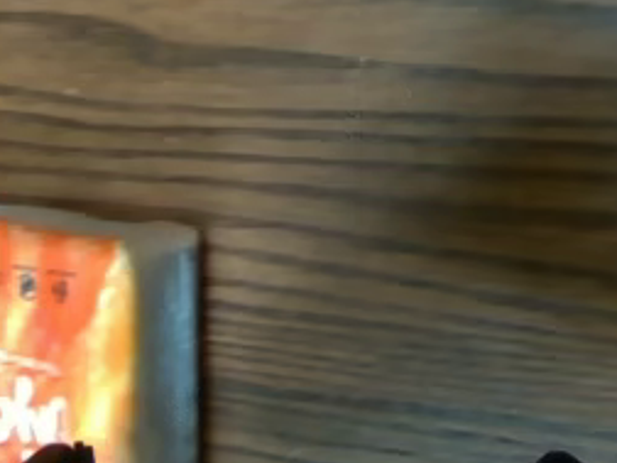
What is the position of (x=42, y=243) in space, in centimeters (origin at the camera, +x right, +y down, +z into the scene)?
(-4.3, 0.2, 13.0)

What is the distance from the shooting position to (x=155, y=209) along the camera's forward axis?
15.1 centimetres

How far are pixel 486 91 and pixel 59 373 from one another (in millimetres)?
83

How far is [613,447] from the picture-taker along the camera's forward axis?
13.0 centimetres

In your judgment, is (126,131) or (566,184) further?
(126,131)

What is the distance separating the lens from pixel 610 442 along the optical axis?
13.0 centimetres

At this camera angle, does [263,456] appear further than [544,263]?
Yes

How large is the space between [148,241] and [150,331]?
0.015 m

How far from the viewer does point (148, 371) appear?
13.2cm

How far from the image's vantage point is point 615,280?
126 mm

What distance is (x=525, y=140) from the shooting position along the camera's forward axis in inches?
5.01

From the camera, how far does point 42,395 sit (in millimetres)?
132

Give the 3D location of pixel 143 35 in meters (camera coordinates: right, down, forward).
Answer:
(-0.031, -0.036, 0.147)

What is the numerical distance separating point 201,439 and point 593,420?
7.2 cm

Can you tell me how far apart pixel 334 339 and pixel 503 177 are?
0.041m

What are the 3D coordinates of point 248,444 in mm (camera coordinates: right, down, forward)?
(-11, 40, 151)

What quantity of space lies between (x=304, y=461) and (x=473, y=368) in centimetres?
3.7

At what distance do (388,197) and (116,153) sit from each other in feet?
0.175

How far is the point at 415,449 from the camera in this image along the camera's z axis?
5.53 inches

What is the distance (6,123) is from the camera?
0.520 feet
